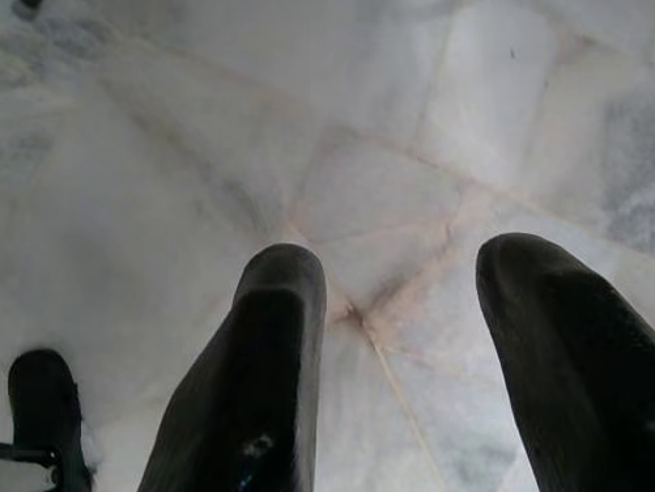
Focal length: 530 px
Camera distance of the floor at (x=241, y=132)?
Approx. 0.658 meters.
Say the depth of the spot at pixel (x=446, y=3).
Approx. 0.687 meters.
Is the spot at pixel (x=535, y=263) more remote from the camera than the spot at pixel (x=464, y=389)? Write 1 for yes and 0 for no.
0
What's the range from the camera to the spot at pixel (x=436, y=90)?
Approx. 0.676 meters.
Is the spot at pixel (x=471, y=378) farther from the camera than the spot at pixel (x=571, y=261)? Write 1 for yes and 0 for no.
1
